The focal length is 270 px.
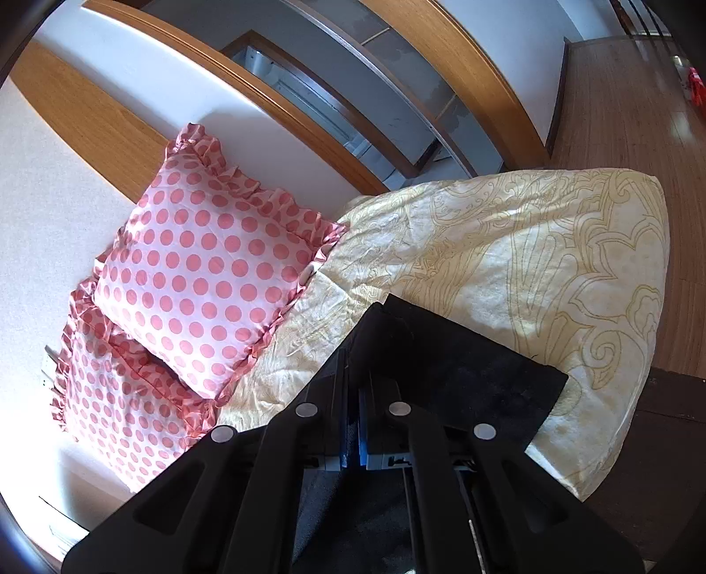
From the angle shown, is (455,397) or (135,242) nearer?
(455,397)

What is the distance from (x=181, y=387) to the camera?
1.627 feet

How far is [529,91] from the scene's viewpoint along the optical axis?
3.065 feet

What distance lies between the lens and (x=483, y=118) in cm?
108.1

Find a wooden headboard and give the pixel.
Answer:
(92, 121)

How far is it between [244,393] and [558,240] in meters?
0.445

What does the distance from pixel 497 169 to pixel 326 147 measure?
1.189 m

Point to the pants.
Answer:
[463,375]

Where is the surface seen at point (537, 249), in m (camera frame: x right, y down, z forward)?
(0.123, -0.025, 0.150)

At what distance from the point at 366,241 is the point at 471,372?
0.806 feet

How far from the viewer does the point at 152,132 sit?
16.50 inches

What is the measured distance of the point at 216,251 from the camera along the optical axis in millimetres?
400

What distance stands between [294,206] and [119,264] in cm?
36.9

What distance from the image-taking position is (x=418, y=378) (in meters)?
0.166

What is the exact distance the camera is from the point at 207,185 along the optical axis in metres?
0.403

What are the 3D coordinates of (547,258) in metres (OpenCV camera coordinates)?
(0.125, -0.019, 0.141)

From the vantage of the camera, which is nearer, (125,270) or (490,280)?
(490,280)

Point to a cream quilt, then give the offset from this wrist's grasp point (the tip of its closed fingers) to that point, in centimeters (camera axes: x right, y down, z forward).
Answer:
(530,265), offset (11.4, -5.0, 2.0)

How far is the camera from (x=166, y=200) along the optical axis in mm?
378

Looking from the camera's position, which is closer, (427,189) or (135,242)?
(427,189)
